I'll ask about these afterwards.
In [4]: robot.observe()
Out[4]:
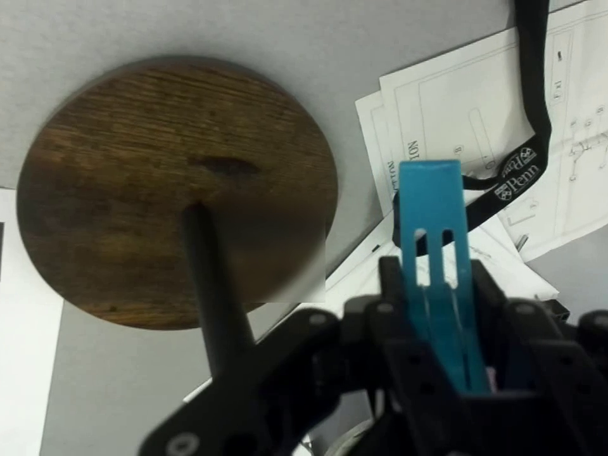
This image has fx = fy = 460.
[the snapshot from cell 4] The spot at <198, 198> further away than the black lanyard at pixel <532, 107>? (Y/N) N
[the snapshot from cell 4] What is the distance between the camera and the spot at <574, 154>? 34.8 cm
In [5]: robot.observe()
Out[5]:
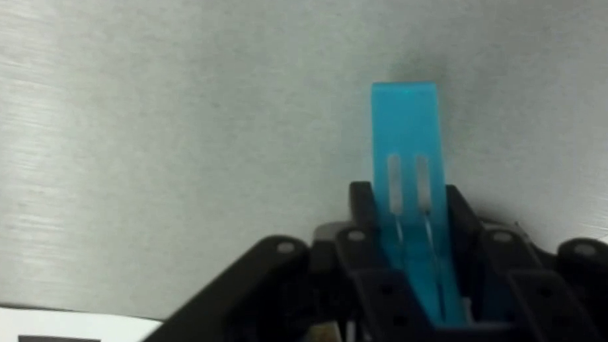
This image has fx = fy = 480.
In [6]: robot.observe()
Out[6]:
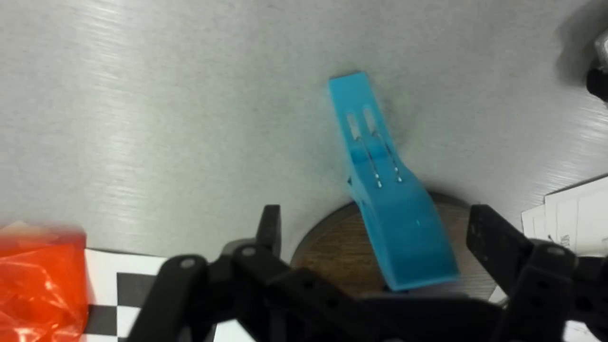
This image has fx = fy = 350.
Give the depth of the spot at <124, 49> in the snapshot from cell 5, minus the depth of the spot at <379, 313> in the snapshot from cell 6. 9.8 cm
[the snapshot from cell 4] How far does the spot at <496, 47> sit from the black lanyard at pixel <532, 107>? 5.3 cm
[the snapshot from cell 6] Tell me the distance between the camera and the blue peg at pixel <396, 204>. 14.3 cm
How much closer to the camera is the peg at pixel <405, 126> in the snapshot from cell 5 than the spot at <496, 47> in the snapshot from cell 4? 12.2 cm
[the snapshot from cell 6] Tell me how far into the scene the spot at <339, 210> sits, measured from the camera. 24.5 cm
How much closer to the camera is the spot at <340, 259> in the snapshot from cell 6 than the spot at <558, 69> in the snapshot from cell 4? 4.7 cm
